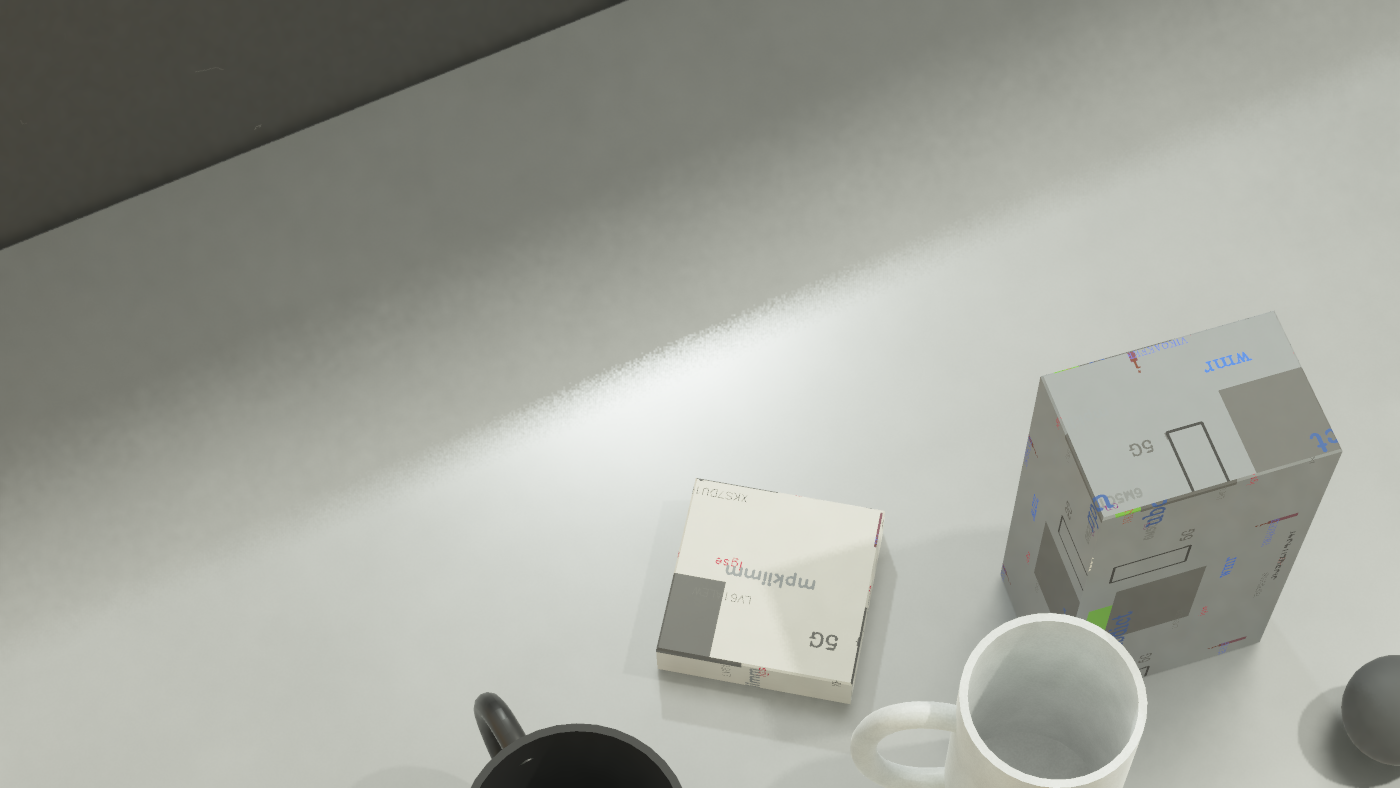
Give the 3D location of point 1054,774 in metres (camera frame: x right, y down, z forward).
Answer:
(0.139, 0.149, 1.006)

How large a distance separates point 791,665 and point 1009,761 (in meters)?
0.093

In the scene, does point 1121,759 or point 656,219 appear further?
point 656,219

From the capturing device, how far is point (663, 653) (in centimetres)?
101.9

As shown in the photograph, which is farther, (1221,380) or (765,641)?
(765,641)

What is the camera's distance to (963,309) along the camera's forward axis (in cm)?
111.4

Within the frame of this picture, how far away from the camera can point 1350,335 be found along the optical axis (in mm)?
1104

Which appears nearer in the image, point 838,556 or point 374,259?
point 838,556

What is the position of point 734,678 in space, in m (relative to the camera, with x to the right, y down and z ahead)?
(0.014, 0.114, 1.027)

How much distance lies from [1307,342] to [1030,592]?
19.0 cm

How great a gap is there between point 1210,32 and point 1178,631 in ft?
1.058

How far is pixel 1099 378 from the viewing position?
90.5 centimetres

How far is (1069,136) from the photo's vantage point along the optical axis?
1.156 m

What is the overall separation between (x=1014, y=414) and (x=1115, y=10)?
0.722 feet

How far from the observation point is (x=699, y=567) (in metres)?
1.033

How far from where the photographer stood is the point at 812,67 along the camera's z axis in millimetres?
1177

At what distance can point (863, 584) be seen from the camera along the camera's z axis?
3.375 feet
